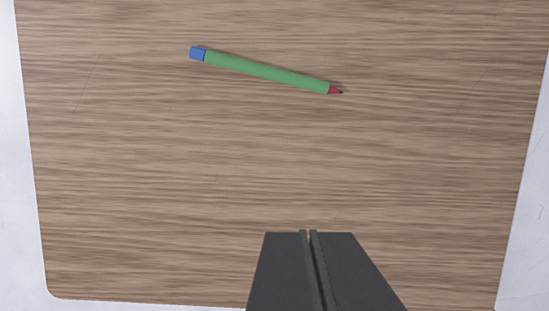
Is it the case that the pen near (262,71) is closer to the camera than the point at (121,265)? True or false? true
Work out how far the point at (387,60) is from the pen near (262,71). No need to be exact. 4 inches
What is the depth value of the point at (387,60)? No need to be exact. 13 inches
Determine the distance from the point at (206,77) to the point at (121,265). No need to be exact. 7 inches
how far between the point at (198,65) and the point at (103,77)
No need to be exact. 3 inches
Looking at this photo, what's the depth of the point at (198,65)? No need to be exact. 13 inches
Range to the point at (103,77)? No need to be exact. 13 inches
